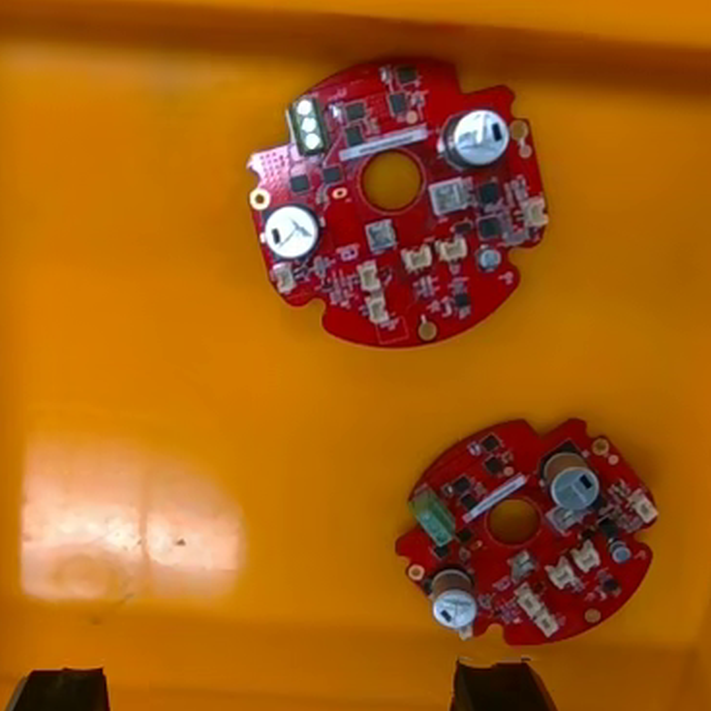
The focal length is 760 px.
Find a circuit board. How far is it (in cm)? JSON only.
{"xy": [479, 185], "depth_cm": 23.9}
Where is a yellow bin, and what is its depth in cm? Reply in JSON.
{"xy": [66, 365], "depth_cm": 27.4}
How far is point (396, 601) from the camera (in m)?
0.307
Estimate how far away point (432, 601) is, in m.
0.277
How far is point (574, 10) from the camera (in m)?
0.171
